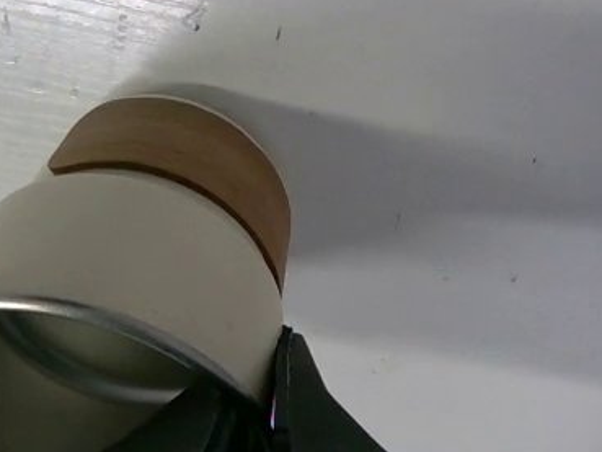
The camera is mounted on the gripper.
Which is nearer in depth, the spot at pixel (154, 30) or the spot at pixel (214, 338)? the spot at pixel (214, 338)
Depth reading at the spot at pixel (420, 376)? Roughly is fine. ~21 centimetres
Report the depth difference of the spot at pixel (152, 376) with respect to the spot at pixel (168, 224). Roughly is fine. ~4 centimetres
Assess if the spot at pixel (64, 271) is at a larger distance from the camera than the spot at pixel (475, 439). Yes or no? no
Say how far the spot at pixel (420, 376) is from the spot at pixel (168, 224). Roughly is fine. ~13 centimetres
